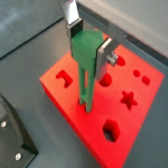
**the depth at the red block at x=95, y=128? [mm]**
approx. 199 mm

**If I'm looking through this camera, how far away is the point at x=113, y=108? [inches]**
approx. 8.6 in

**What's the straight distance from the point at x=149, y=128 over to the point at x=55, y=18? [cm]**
approx. 45.1 cm

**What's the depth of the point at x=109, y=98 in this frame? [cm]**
approx. 23.0 cm

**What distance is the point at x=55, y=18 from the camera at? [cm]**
approx. 44.2 cm

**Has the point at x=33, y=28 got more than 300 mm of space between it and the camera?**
yes

